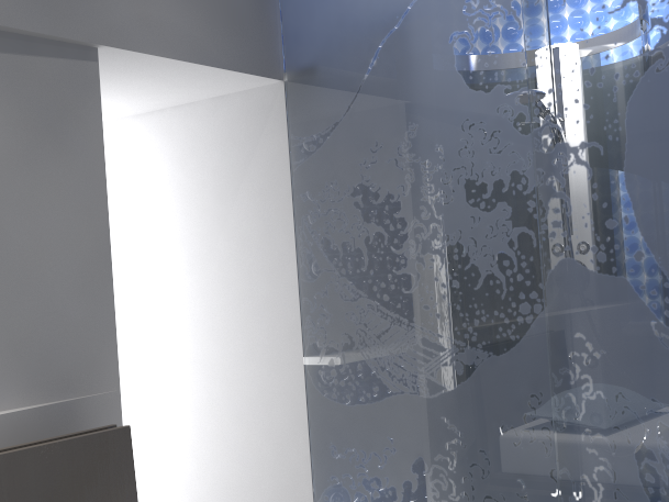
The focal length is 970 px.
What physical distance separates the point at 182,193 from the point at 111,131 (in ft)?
1.80

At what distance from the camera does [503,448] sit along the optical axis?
334cm

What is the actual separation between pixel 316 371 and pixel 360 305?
0.34 m

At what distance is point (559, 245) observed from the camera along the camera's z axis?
318 cm

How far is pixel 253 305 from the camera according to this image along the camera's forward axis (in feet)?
13.1

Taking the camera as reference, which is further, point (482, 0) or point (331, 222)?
point (331, 222)

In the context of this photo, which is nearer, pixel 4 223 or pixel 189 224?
pixel 4 223

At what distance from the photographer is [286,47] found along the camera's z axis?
384 centimetres

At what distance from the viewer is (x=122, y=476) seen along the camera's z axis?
277cm

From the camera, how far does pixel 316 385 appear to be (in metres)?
3.79

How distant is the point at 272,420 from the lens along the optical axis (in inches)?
156

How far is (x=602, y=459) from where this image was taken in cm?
311

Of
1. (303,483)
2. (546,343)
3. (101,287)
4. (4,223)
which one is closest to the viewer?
(4,223)

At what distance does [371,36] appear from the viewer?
3.61 meters

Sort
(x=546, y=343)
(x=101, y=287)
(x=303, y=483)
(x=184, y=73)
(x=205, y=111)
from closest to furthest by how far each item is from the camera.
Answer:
(x=101, y=287) < (x=546, y=343) < (x=184, y=73) < (x=303, y=483) < (x=205, y=111)

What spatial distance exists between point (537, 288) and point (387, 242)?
1.98 ft

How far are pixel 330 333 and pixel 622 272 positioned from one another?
3.81 feet

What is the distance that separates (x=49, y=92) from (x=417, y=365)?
1585 millimetres

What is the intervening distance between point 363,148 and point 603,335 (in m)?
1.12

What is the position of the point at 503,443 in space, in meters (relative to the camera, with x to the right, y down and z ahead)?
(0.57, 0.65, 3.34)

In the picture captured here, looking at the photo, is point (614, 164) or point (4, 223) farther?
point (614, 164)

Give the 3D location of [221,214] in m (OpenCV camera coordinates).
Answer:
(-0.48, -0.15, 4.09)

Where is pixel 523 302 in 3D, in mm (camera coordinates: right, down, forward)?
(628, 172, 3284)
